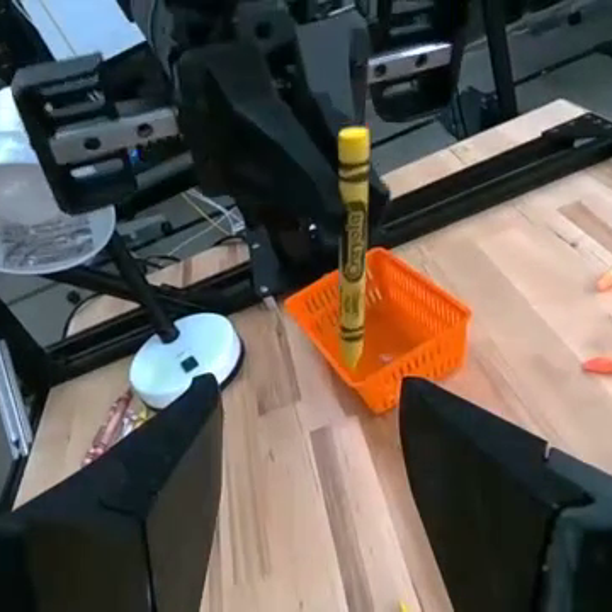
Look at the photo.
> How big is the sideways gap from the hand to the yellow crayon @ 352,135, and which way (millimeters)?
Right 13 millimeters
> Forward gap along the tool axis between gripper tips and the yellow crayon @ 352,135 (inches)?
2.6 inches
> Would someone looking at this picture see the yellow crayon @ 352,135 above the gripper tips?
Yes
